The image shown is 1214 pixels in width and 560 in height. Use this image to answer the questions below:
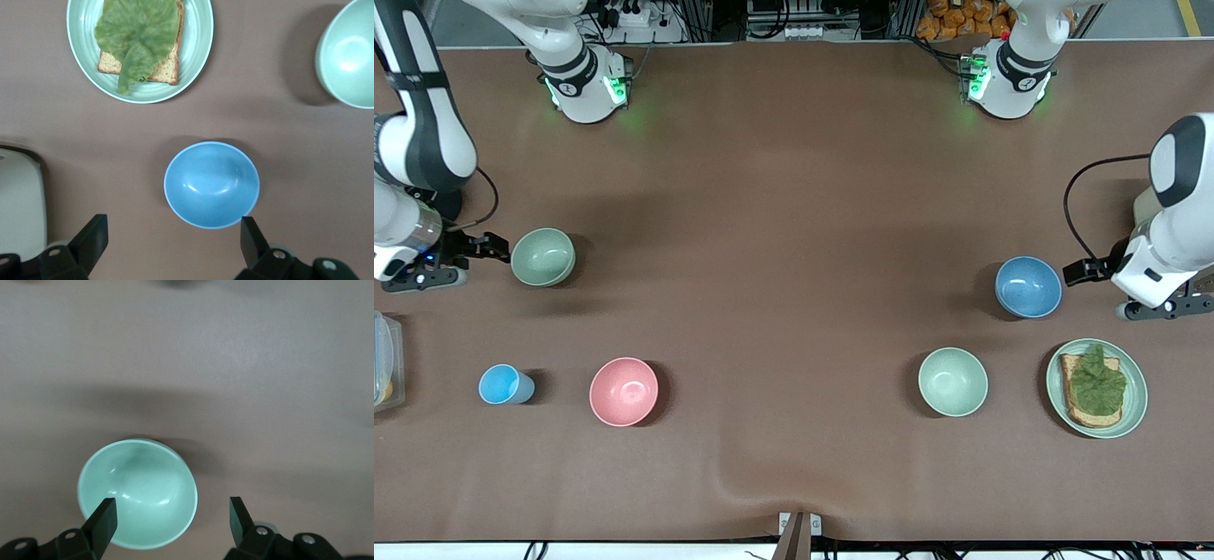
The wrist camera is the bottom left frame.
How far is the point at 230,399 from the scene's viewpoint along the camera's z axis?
0.908ft

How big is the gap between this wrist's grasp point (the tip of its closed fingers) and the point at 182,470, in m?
0.118

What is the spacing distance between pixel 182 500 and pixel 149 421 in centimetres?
10.9

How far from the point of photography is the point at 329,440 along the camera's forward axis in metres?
0.282

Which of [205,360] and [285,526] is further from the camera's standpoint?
[285,526]

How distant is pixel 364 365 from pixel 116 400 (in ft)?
0.982

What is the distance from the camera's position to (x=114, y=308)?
0.854 ft

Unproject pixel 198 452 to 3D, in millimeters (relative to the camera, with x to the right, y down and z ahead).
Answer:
(13, 41, 293)

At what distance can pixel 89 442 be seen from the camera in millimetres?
296

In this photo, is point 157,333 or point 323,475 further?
point 323,475

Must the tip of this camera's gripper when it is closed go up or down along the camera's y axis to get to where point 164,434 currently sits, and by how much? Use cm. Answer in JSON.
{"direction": "up", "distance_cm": 4.2}

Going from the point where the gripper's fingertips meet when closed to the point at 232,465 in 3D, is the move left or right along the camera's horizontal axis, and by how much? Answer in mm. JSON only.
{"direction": "right", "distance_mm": 68}

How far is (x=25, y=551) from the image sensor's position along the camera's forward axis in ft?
0.312

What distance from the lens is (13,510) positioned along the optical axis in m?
0.322

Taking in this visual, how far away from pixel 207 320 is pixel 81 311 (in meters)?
0.147

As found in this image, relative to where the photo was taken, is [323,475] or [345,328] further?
[323,475]

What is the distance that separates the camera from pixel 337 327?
10.04 inches

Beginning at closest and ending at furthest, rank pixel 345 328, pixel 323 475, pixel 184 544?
pixel 345 328 < pixel 323 475 < pixel 184 544

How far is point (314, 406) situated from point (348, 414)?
4.3 cm

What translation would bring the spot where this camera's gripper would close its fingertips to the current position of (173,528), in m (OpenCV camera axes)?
(-0.008, 0.071, 0.110)

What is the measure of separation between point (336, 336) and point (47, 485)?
0.415m

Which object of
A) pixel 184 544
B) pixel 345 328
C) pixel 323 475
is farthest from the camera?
pixel 184 544

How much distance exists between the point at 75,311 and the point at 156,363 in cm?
11.2

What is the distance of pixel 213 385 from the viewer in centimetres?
27.4

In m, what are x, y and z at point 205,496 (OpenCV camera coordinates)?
(0.022, 0.102, 0.306)

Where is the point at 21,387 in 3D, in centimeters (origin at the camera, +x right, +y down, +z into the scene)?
(-21.2, -4.2, 28.4)

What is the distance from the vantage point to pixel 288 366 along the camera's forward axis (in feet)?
0.872
